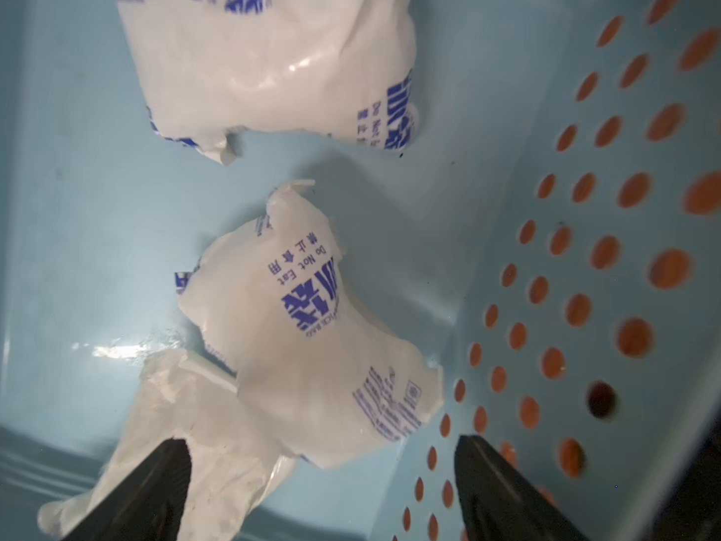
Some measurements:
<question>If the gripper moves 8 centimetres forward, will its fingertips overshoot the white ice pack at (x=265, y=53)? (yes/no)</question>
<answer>Yes.</answer>
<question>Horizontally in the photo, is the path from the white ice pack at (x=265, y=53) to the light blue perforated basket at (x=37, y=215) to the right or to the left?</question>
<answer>Left.</answer>
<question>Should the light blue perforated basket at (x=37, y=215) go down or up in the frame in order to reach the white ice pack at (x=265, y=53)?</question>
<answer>Up.</answer>
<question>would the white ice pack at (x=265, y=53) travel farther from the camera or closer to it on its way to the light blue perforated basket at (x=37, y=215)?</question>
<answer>Farther.</answer>
